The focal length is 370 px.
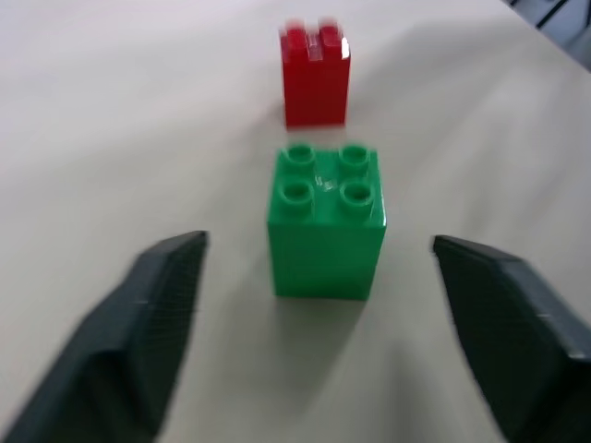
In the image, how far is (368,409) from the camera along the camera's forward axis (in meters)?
0.094

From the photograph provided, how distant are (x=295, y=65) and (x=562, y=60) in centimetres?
16.6

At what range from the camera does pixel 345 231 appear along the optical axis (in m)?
0.095

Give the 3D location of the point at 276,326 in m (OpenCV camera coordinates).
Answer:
(-0.006, 0.032, 0.112)

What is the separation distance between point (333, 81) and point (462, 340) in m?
0.132

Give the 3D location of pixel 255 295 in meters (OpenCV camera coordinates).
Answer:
(-0.013, 0.023, 0.117)

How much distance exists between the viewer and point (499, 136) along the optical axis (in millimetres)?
168

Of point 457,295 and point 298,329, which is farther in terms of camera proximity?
point 298,329

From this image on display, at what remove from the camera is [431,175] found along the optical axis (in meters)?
0.153

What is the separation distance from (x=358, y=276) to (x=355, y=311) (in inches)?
0.51

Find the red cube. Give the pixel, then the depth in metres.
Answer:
[317,76], 0.170 metres

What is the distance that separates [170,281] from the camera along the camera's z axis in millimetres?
72

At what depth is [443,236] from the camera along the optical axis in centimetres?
10.1

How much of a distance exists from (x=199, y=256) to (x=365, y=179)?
0.050m

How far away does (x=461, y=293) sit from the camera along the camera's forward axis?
3.40 inches

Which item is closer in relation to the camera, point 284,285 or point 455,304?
point 455,304

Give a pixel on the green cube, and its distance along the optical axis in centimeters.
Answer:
[327, 226], 9.5 centimeters

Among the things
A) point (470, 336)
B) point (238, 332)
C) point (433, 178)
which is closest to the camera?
point (470, 336)

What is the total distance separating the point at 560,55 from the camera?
217mm
